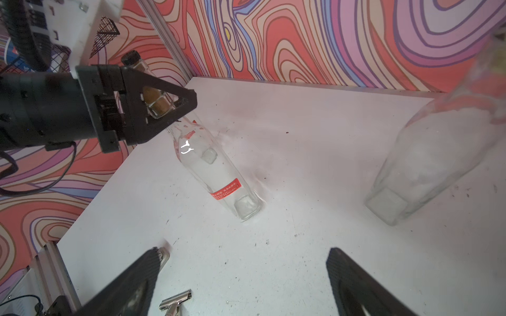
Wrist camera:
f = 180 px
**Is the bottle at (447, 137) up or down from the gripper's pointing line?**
Up.

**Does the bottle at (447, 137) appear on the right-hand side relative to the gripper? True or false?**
True.

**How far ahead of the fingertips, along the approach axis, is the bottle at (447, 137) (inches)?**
2.8 inches.

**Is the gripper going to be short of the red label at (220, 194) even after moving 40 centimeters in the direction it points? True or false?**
False.

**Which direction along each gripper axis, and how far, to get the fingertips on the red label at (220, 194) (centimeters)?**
Left 4.2 centimeters / down 9.6 centimeters / forward 17.6 centimeters.

